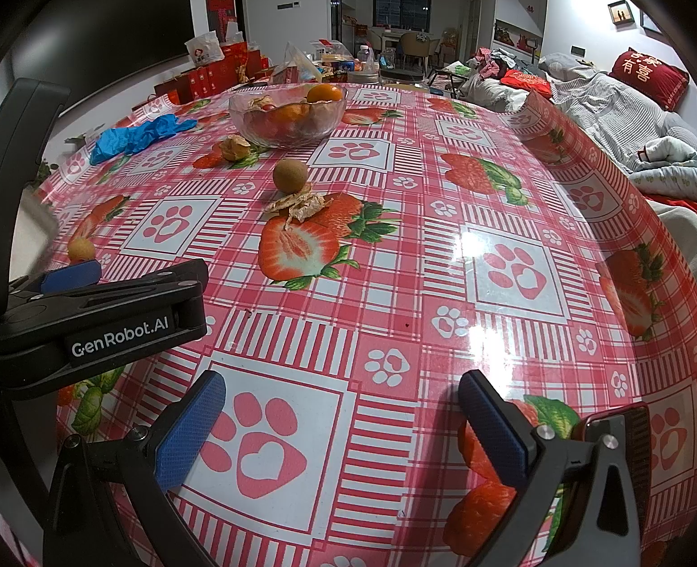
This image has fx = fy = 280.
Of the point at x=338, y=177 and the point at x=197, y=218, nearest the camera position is the point at x=197, y=218.
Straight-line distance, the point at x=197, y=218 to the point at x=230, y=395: 13.9 cm.
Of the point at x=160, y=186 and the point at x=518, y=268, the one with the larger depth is the point at x=160, y=186.
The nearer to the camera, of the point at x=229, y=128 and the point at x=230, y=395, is the point at x=230, y=395.
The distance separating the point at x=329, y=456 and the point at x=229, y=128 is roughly 38.0 cm.
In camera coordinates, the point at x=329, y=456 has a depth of 9.2 cm.
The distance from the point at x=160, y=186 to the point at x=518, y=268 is 31.9 cm.
